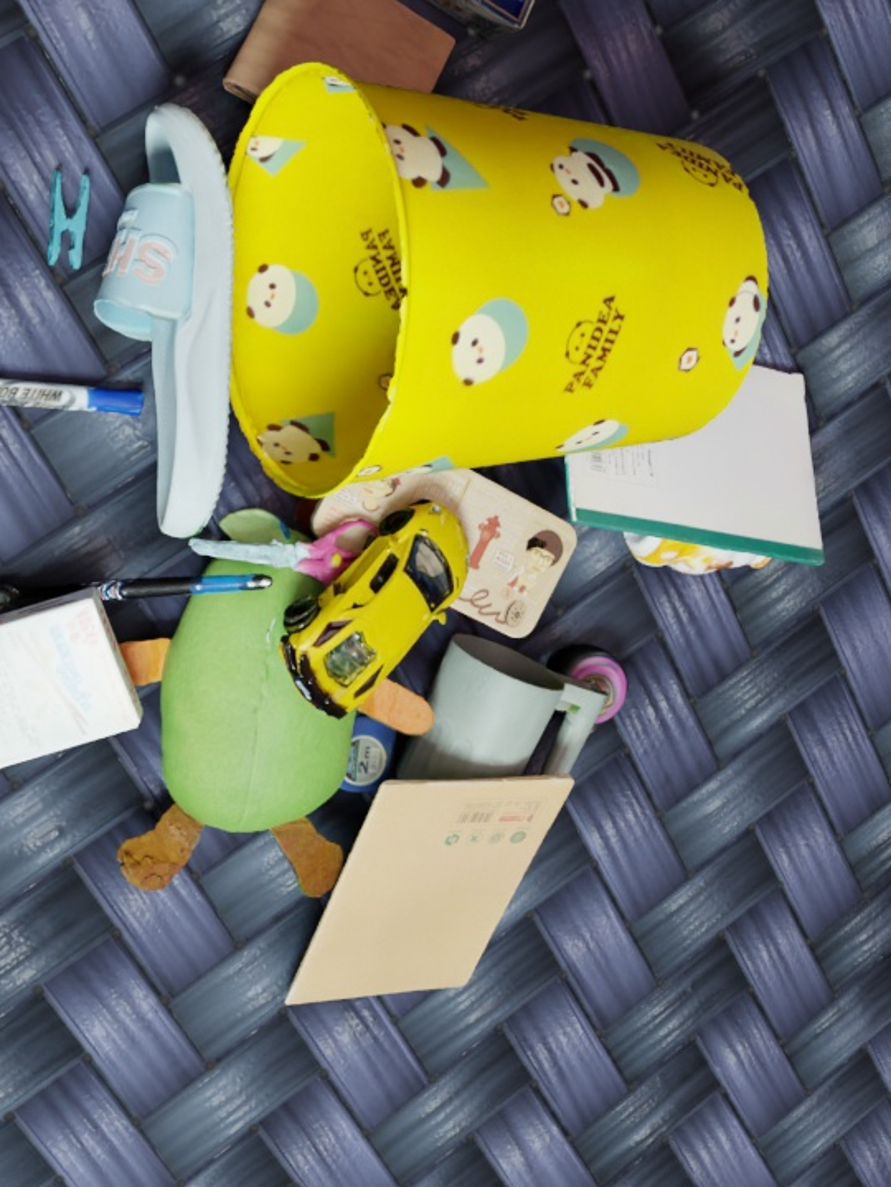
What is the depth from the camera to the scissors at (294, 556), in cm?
91.1
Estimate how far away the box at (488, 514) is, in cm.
99.5
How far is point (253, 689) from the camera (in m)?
0.913
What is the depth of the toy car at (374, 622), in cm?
91.5
